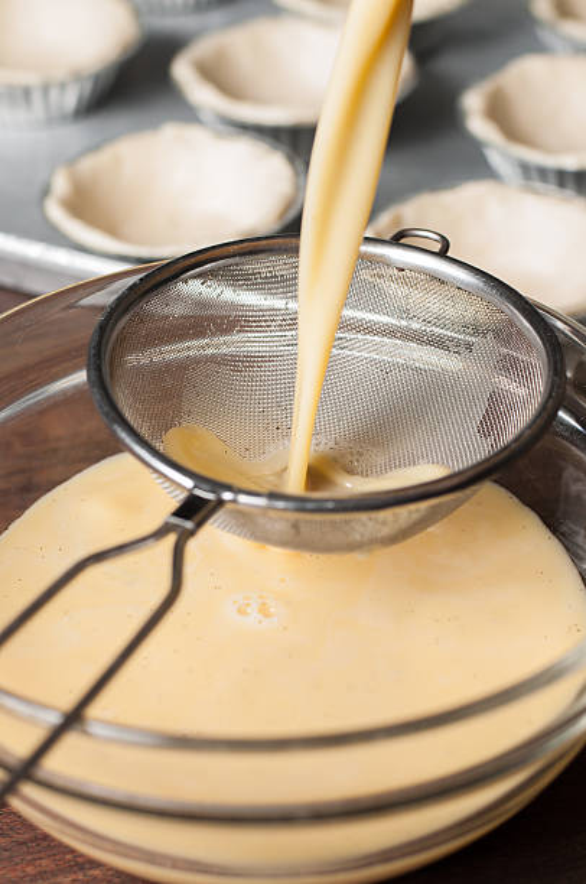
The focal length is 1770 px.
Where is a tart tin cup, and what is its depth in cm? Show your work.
Pixel: (153, 254)
Edge pixels: (52, 223), (303, 185)
Size in pixels = sqrt((303 - 52)^2 + (223 - 185)^2) = 254 px
True size ≈ 11.1 cm
Depth = focal length * true size / size in pixels = 1770 * 11.1 / 254 = 77.4 cm
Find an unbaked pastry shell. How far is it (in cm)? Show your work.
Pixel: (175, 192)
Edge pixels: (45, 204), (302, 178)
Size in pixels = sqrt((302 - 45)^2 + (204 - 178)^2) = 258 px
True size ≈ 12.1 cm
Depth = focal length * true size / size in pixels = 1770 * 12.1 / 258 = 83.0 cm
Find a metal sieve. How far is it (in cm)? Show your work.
Pixel: (375, 383)
Edge pixels: (90, 366), (557, 396)
Size in pixels = sqrt((557 - 90)^2 + (396 - 366)^2) = 468 px
True size ≈ 15.6 cm
Depth = focal length * true size / size in pixels = 1770 * 15.6 / 468 = 59.0 cm
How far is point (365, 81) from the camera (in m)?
0.54
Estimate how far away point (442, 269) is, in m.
0.58
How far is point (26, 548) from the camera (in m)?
0.56
